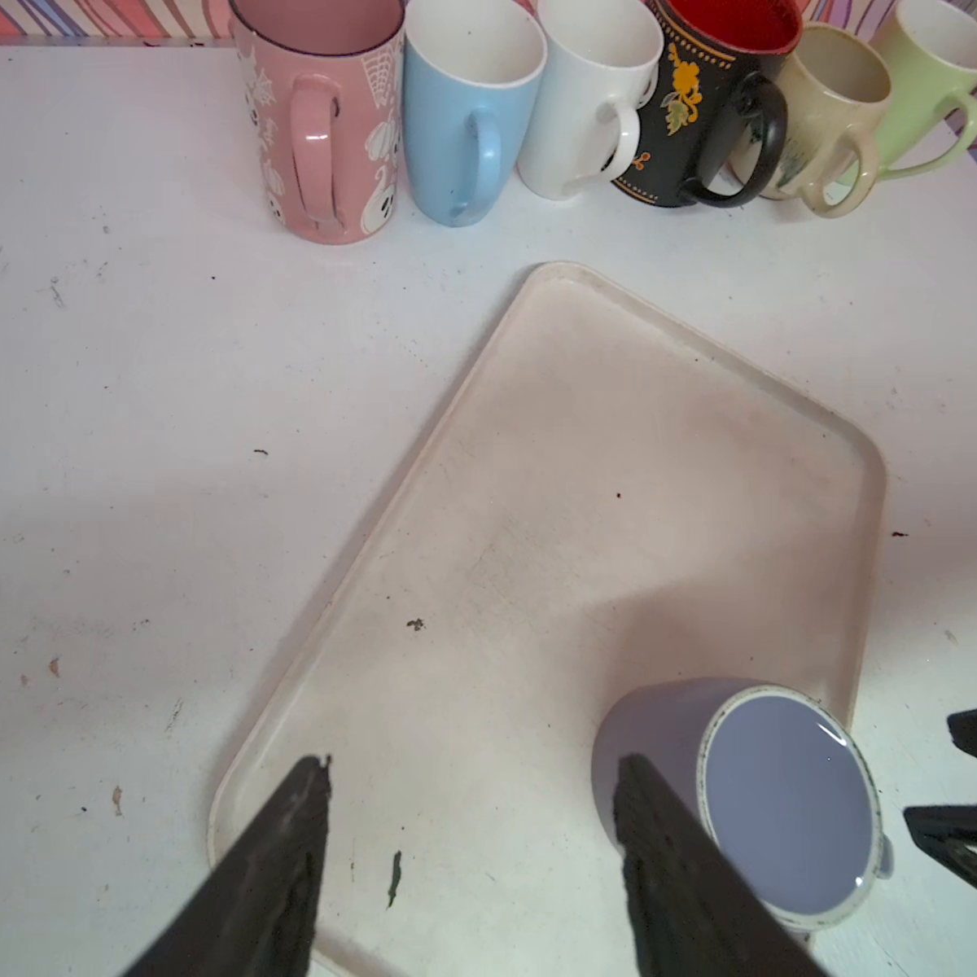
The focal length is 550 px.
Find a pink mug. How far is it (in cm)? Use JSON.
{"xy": [329, 113], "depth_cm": 25.8}
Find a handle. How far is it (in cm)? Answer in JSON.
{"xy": [958, 99], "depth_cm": 39.9}
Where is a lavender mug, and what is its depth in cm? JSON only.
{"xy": [746, 747], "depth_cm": 20.5}
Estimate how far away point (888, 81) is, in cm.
39.5
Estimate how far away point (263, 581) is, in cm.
28.0
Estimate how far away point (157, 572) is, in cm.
27.3
